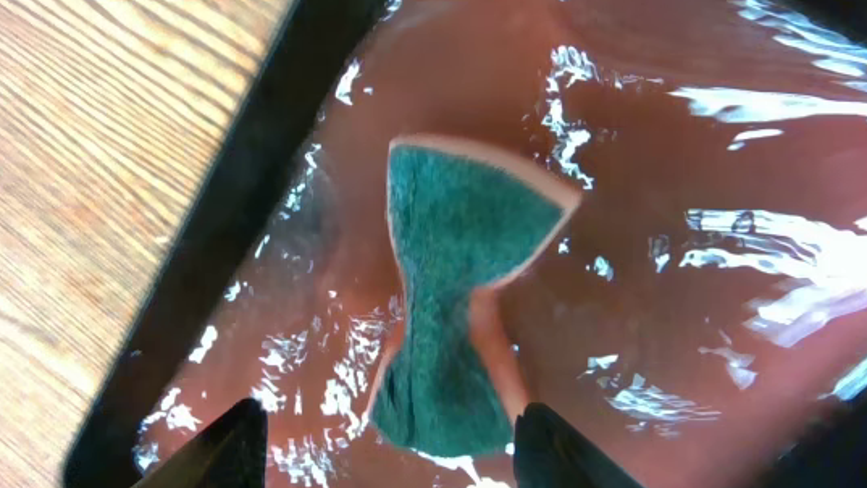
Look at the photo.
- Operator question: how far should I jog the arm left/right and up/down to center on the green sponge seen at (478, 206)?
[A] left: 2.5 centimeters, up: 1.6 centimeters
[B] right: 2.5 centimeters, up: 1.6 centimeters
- [B]
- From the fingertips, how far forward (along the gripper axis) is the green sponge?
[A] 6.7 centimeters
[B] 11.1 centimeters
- [A]
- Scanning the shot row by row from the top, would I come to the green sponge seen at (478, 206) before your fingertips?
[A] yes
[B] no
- [A]
